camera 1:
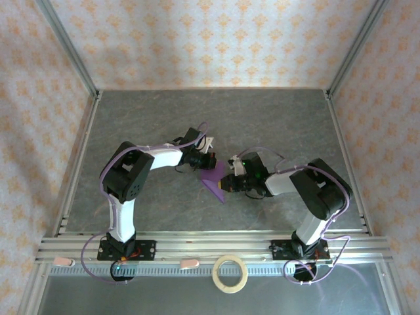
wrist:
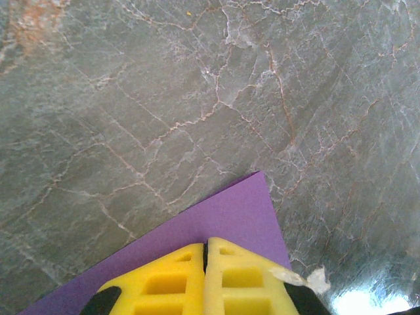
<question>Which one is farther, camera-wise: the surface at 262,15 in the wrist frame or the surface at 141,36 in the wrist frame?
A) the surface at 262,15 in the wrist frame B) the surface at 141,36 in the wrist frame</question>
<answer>A)</answer>
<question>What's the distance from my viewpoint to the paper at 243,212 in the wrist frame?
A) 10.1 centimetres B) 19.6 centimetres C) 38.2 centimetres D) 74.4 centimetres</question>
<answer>A)</answer>
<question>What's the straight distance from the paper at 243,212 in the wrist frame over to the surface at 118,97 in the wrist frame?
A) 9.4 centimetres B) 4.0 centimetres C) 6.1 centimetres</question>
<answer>C)</answer>
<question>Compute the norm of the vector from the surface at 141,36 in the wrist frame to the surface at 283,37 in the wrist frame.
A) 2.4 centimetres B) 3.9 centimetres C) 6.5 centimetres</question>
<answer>C)</answer>
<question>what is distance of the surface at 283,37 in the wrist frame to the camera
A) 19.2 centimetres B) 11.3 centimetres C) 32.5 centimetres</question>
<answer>B)</answer>
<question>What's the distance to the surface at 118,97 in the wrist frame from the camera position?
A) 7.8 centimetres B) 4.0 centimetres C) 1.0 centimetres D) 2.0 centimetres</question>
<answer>A)</answer>
